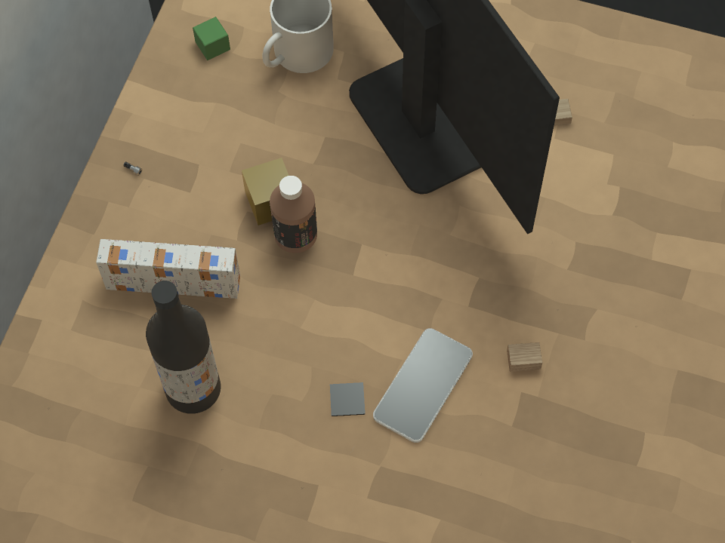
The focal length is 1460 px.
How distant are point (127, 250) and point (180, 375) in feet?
0.75

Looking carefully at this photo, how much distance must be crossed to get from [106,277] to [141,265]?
0.07 m

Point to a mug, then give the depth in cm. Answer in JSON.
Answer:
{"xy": [300, 44], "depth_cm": 215.1}

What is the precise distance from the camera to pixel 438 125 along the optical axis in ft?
7.09

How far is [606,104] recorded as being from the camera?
86.12 inches

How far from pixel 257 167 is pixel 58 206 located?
598 millimetres

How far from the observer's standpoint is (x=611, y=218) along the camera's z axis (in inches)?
82.73

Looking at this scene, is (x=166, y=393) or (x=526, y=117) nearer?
(x=526, y=117)

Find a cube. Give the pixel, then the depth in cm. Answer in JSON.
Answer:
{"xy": [211, 38], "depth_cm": 219.8}

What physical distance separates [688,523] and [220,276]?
70.0cm

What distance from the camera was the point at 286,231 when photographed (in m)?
2.02

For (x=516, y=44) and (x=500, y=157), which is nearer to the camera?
(x=516, y=44)

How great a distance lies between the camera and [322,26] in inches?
83.93

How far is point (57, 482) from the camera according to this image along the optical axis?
1.93 m

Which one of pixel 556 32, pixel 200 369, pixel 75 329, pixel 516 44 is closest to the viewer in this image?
pixel 516 44

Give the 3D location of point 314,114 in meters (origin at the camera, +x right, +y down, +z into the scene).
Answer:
(-0.072, -0.235, 2.184)

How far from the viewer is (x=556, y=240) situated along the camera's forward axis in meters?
2.09

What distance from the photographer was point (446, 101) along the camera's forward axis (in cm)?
205.0

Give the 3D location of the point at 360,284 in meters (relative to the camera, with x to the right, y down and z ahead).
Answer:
(-0.003, 0.019, 2.058)
